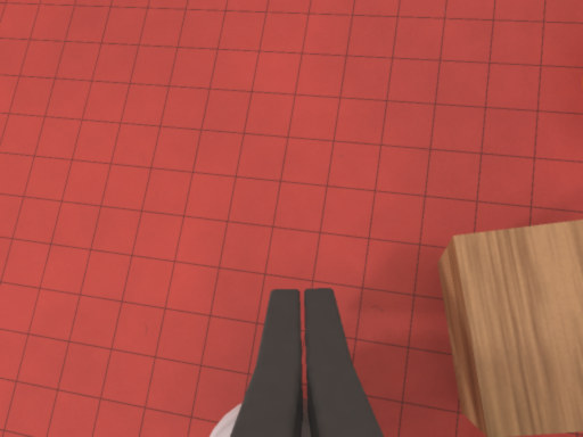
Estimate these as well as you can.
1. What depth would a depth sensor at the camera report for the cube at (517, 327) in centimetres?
The cube at (517, 327) sits about 11.0 centimetres away.
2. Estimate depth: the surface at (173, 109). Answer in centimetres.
Around 18.4 centimetres.
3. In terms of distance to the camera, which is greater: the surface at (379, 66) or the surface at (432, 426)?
Probably the surface at (379, 66).
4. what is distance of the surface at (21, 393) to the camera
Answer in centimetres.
I'd say 17.1 centimetres.
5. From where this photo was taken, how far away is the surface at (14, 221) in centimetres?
Close to 18.5 centimetres.
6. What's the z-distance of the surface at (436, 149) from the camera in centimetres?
Maybe 16.4 centimetres.
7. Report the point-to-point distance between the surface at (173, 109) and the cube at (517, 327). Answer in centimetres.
Just about 12.9 centimetres.
